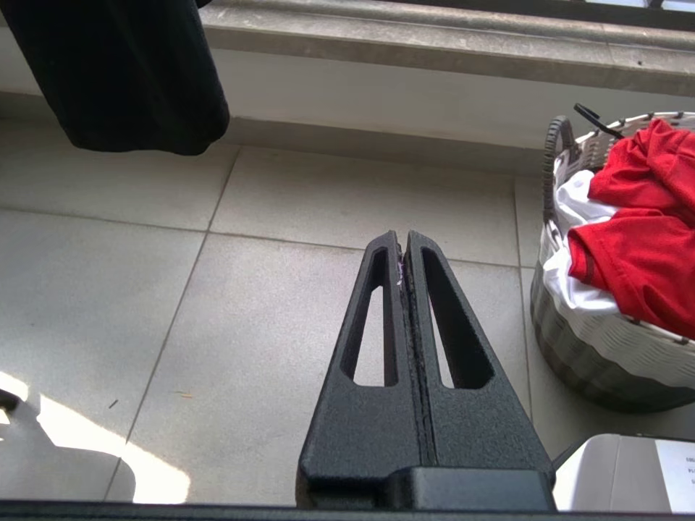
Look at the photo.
Query: Estimate depth: point (x=263, y=119). (in centimetres) Answer in JSON.
Result: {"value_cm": 100.1}
Query: Estimate depth: the basket at (x=627, y=354). (in centimetres) Answer in JSON.
Result: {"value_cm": 51.8}
Query: Estimate depth: point (x=200, y=391). (in centimetres) Answer in JSON.
Result: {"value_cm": 75.5}
Query: Estimate depth: point (x=283, y=317). (in centimetres) Answer in JSON.
Result: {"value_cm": 83.1}
Query: Estimate depth: point (x=541, y=155). (in centimetres) Answer in JSON.
Result: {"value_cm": 96.9}
